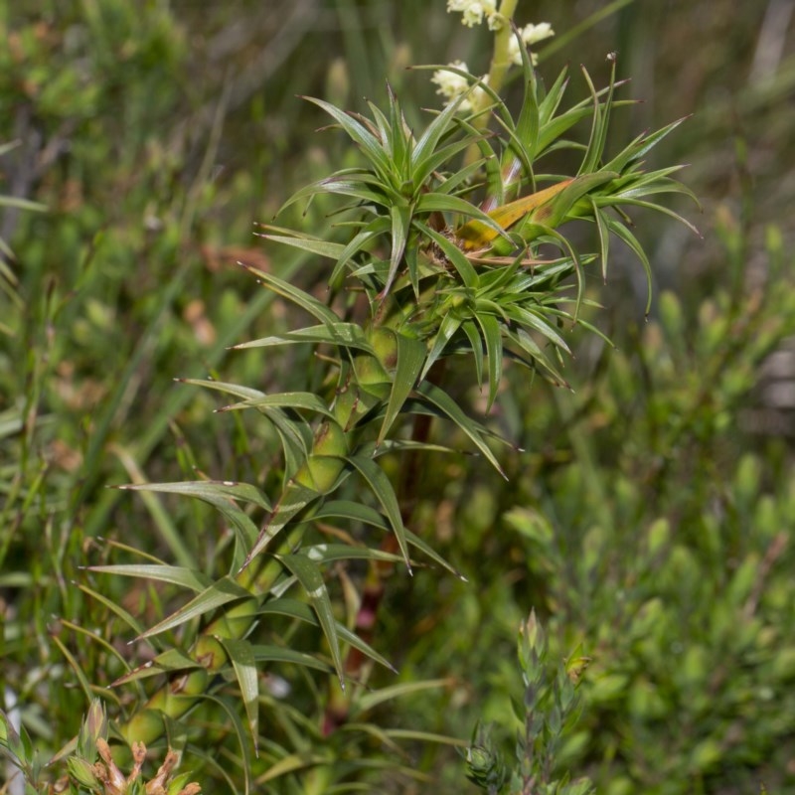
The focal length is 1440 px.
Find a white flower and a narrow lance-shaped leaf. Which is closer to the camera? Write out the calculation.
White flower: pixel (457, 86), depth ≈ 41.1 cm
Narrow lance-shaped leaf: pixel (317, 601), depth ≈ 35.5 cm
Comparison: 35.5 < 41.1
Closer to the camera: narrow lance-shaped leaf
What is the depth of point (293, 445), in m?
0.375
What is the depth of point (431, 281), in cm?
35.7
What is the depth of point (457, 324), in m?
0.341
